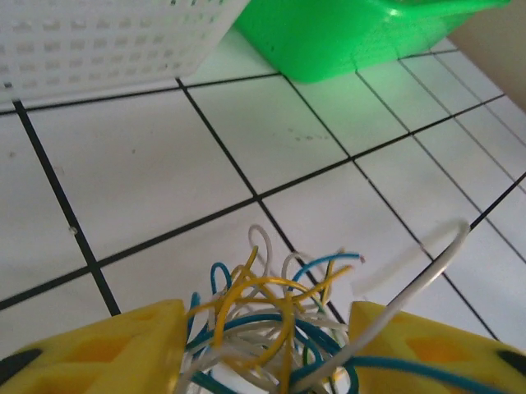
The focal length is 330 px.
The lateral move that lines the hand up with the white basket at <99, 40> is 8.1 cm left.
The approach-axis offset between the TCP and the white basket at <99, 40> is 10.5 cm.
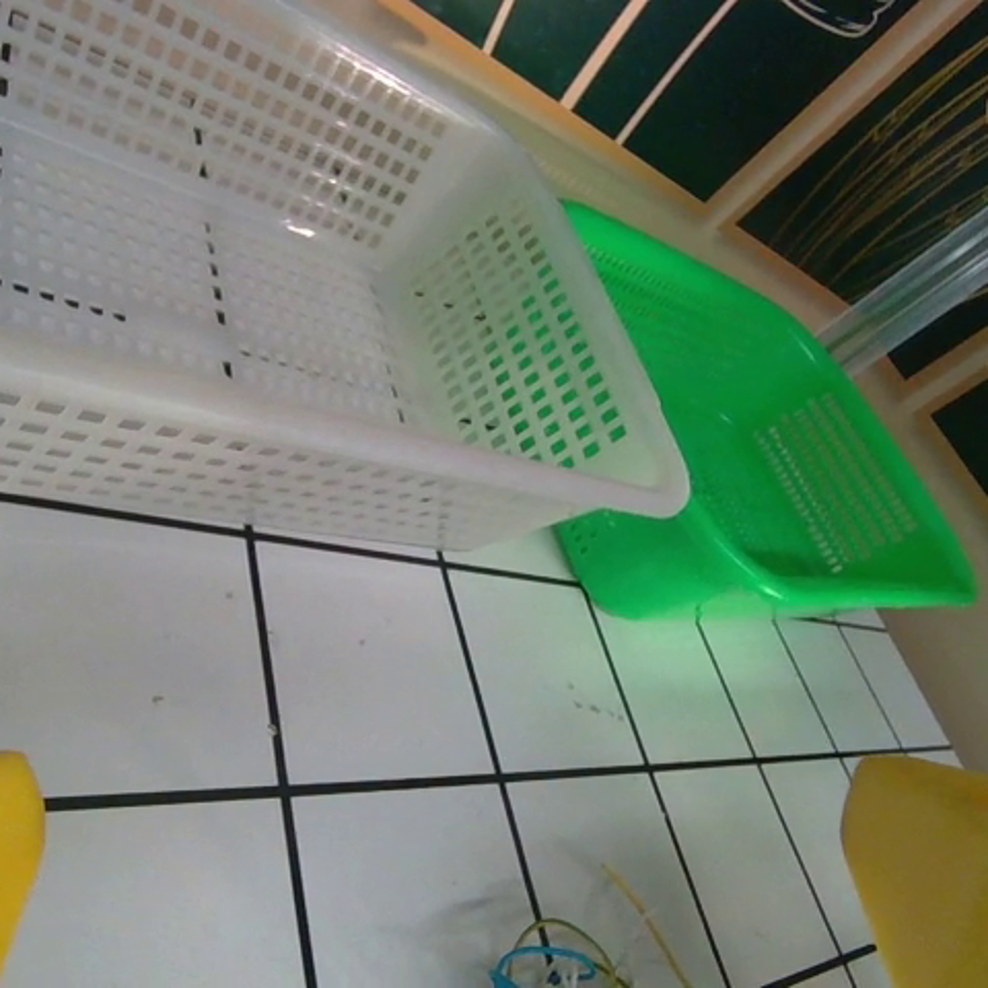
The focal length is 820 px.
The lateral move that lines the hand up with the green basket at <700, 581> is 12.5 cm right.
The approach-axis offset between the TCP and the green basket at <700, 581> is 25.6 cm.
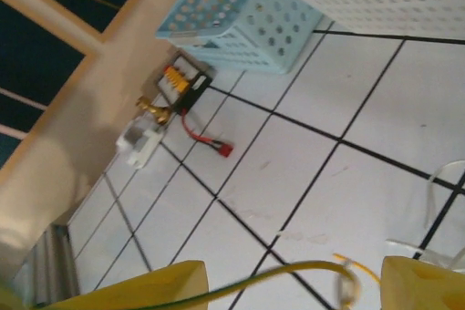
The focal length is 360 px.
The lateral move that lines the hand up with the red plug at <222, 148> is 6.7 cm left.
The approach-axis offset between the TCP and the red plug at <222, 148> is 26.4 cm.
